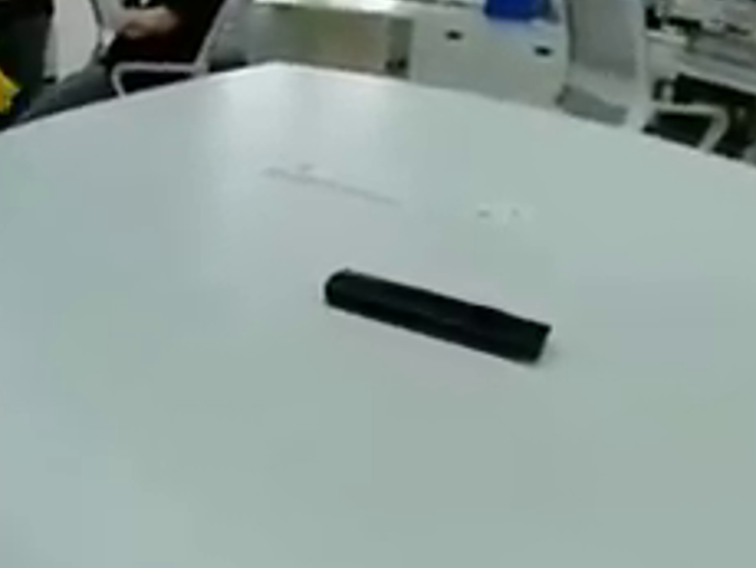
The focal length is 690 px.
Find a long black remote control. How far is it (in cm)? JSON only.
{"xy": [425, 313], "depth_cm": 44.7}
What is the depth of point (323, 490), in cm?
31.0
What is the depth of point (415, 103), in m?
1.06
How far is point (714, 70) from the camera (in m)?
2.41
